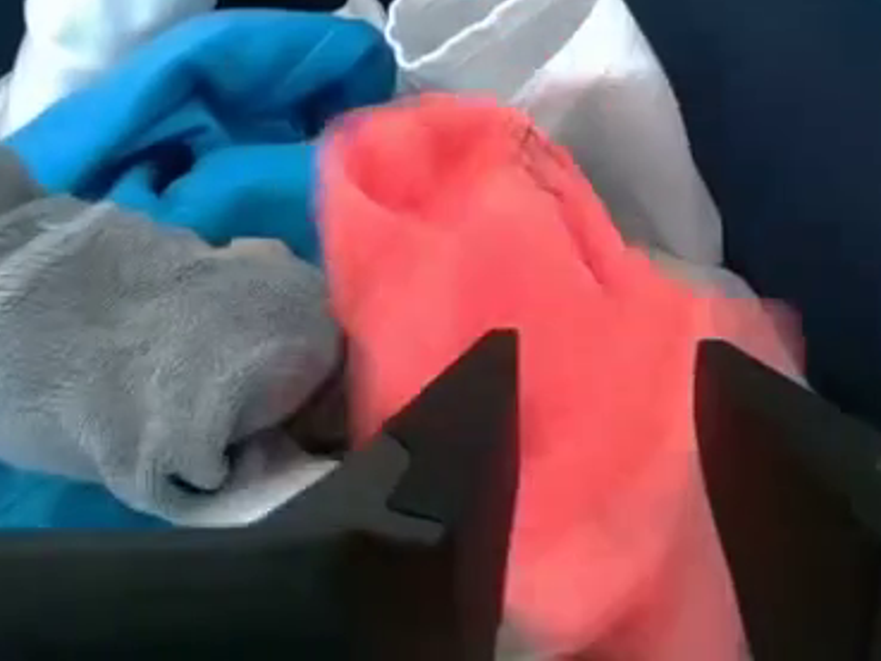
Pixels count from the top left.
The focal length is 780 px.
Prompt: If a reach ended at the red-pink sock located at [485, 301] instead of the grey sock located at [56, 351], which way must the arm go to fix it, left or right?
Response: left

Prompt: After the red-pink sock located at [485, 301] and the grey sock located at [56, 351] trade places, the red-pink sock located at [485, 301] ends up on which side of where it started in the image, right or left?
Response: left

